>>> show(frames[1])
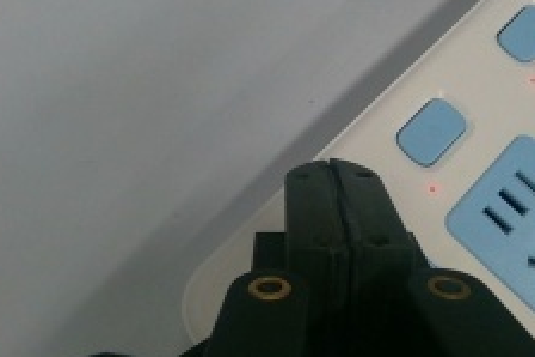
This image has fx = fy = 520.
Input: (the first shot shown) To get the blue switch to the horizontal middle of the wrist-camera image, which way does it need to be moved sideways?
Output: Left.
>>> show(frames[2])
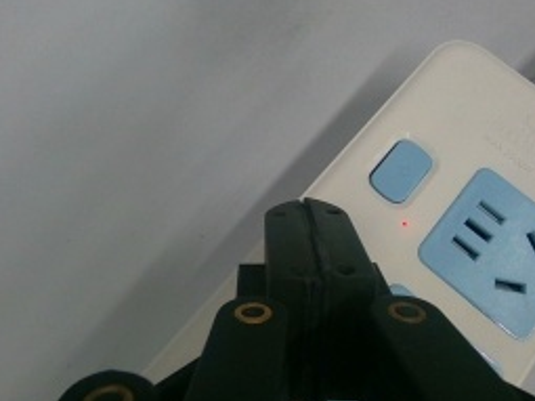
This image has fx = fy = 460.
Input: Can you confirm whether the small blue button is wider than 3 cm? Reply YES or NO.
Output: NO.
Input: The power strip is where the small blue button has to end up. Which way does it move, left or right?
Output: Right.
